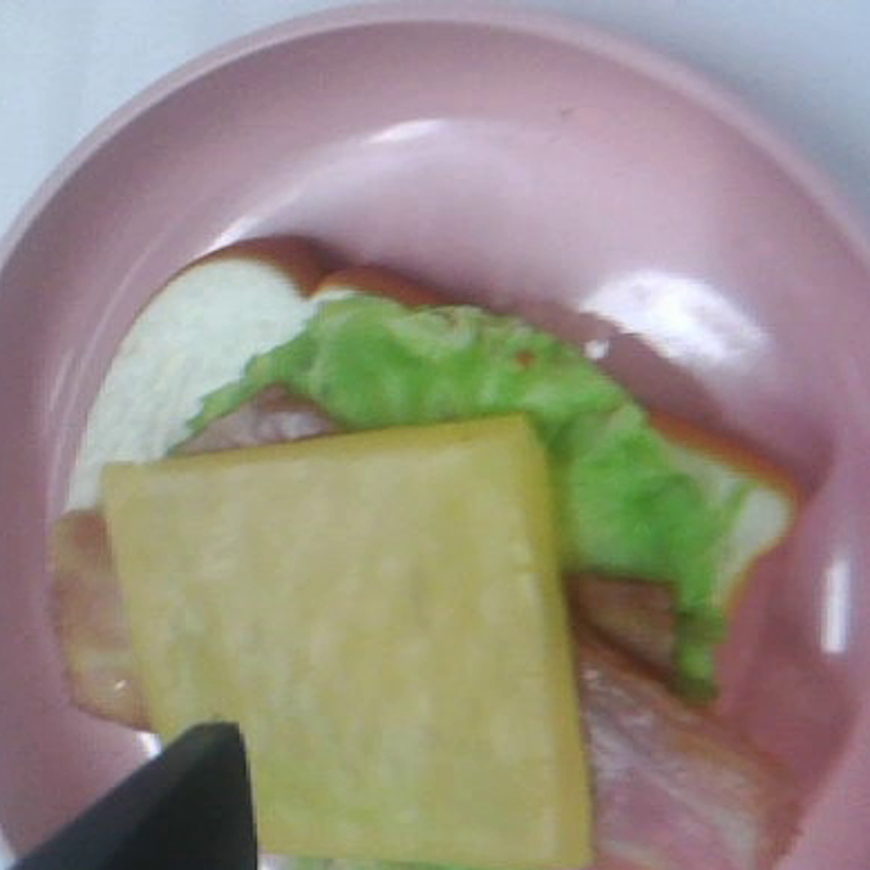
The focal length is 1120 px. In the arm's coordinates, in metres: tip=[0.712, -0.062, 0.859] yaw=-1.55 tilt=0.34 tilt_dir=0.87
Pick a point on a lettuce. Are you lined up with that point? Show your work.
Lettuce: at (515, 379)
Where the gripper would land: (664, 618)
Offset right in the picture: about -0.027 m
Offset up in the picture: about 0.041 m
Picture right, in the arm's axes = (cos(yaw), sin(yaw)) = (cos(-1.55), sin(-1.55)) = (0.021, -1.000)
Picture up, in the arm's axes = (-sin(yaw), cos(yaw)) = (1.000, 0.021)
Move = offset right * picture right + offset up * picture up = -0.027 * (0.021, -1.000) + 0.041 * (1.000, 0.021) = (0.040, 0.028) m
Target = tip + move = (0.712, -0.062) + (0.040, 0.028) = (0.752, -0.034) m
Length of the move = sqrt(0.040^2 + 0.028^2) = 0.049 m
Lined up (within 0.02 m)? 0.049 >= 0.02, so no
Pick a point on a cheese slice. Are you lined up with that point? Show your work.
Cheese slice: at (352, 638)
Where the gripper would land: (664, 618)
Offset right in the picture: about -0.054 m
Offset up in the picture: about -0.006 m
Picture right, in the arm's axes = (cos(yaw), sin(yaw)) = (cos(-1.55), sin(-1.55)) = (0.021, -1.000)
Picture up, in the arm's axes = (-sin(yaw), cos(yaw)) = (1.000, 0.021)
Move = offset right * picture right + offset up * picture up = -0.054 * (0.021, -1.000) + (-0.006) * (1.000, 0.021) = (-0.007, 0.054) m
Target = tip + move = (0.712, -0.062) + (-0.007, 0.054) = (0.705, -0.008) m
Length of the move = sqrt((-0.007)^2 + 0.054^2) = 0.054 m
Lined up (within 0.02 m)? 0.054 >= 0.02, so no
